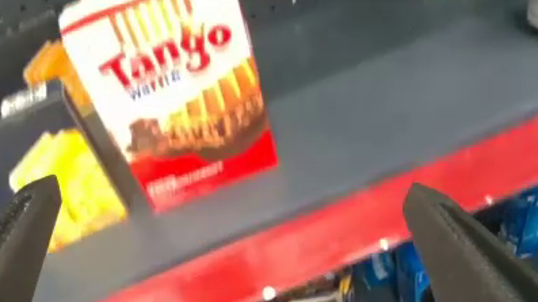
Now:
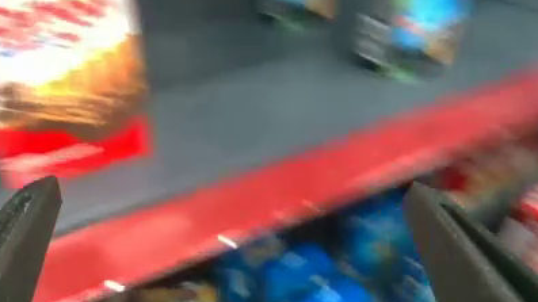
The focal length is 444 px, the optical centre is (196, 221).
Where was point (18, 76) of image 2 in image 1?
[148, 113]
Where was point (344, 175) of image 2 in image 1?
[499, 173]
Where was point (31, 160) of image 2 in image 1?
[168, 183]
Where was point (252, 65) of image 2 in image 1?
[387, 48]
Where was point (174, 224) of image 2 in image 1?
[303, 238]
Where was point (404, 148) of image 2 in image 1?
out of view
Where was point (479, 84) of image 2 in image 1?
out of view
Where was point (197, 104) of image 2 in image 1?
[325, 103]
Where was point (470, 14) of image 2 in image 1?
out of view
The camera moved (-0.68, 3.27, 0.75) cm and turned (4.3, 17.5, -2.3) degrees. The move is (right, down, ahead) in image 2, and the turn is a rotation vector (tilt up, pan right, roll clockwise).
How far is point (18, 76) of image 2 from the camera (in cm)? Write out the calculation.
Same point in image 1: (148, 113)
Lens distortion: small
Corrected for the turn = (148, 113) rotated by (-4.3, -17.5, 2.3) degrees = (8, 136)
Parallax in y = 136 - 76 = 60 px
Pixels from centre = 136 - 221 = -85 px
Depth = (focal length * move down - pixels from centre * move ahead) / parallax = (444 * 3.27 - (-85) * 0.75) / 60 = (1451.88 - (-63.75)) / 60 = 1515.63 / 60 = 25.3 cm
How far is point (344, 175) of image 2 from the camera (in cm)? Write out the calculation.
Same point in image 1: (499, 173)
Lens distortion: small
Corrected for the turn = (499, 173) rotated by (-4.3, -17.5, 2.3) degrees = (330, 219)
Parallax in y = 219 - 175 = 44 px
Pixels from centre = 219 - 221 = -2 px
Depth = (focal length * move down - pixels from centre * move ahead) / parallax = (444 * 3.27 - (-2) * 0.75) / 44 = (1451.88 - (-1.5)) / 44 = 1453.38 / 44 = 33.0 cm
